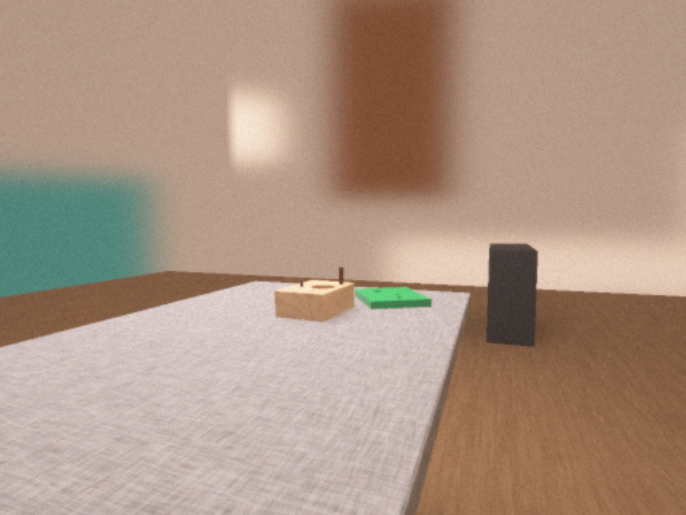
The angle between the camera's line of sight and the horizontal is 5°.
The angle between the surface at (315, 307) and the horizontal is 90°.
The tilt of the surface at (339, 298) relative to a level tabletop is 90°.
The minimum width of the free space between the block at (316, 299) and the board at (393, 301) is 0.9 inches.
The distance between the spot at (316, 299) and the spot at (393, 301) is 6.2 inches.
